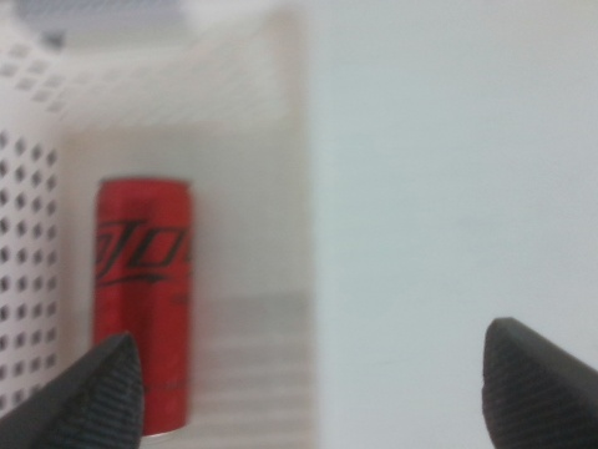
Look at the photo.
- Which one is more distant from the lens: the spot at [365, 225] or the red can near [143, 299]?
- the spot at [365, 225]
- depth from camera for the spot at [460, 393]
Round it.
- 35 cm
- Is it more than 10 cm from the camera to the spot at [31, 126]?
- yep
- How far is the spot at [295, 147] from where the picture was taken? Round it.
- 37 cm
